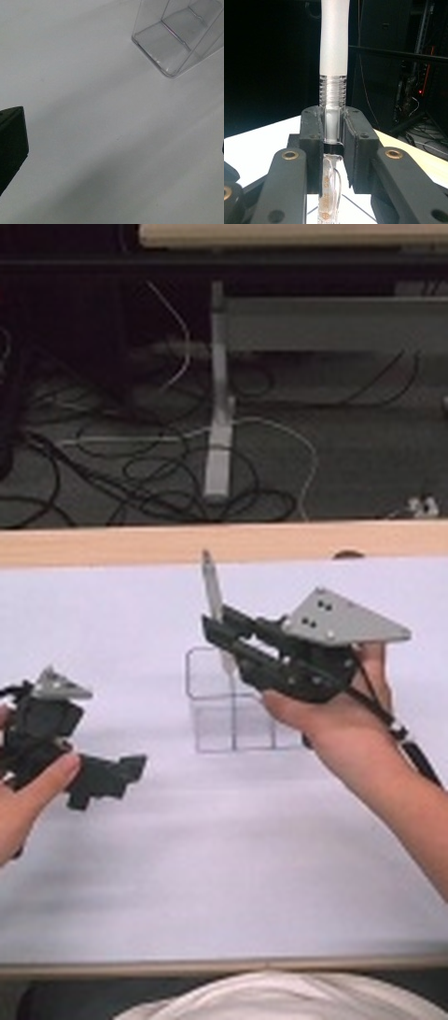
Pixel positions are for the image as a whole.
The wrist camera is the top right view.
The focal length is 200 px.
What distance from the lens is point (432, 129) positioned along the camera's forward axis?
218.5 centimetres

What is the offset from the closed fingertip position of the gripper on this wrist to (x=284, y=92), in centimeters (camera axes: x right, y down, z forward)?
(-34.9, -13.6, 123.7)

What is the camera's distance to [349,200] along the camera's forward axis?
313mm

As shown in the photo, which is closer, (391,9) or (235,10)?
(235,10)

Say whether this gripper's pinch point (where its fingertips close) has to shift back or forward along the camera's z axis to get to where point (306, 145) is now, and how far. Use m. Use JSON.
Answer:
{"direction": "back", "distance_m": 0.036}

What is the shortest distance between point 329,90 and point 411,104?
2.192m

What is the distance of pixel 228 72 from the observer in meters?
1.007

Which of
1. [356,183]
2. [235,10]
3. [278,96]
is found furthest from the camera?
[278,96]

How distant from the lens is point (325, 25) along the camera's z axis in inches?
3.81

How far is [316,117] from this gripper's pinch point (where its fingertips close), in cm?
1.8

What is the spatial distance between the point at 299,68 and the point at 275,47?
0.244 m

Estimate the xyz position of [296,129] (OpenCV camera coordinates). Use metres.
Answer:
(-0.103, 0.044, 0.514)

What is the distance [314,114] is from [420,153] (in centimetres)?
41.9

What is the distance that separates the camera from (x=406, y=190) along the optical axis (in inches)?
2.24

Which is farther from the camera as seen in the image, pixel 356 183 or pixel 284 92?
pixel 284 92

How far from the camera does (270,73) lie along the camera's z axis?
122.0 cm

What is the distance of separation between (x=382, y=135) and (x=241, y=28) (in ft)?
3.043

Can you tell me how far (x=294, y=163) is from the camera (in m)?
0.066

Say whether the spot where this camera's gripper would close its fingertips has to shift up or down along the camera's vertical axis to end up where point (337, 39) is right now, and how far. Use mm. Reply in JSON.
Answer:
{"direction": "up", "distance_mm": 41}

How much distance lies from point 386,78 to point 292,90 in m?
0.792

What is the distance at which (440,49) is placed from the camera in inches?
79.89

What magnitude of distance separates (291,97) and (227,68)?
1.651ft

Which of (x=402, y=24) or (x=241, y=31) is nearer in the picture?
(x=241, y=31)

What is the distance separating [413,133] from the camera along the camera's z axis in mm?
2064

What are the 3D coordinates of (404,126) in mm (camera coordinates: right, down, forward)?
(647, 139, 2031)

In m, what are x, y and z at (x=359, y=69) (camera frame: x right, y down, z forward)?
(0.198, -0.365, 1.779)

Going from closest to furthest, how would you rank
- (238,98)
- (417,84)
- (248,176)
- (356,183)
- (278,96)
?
(356,183) < (248,176) < (238,98) < (278,96) < (417,84)
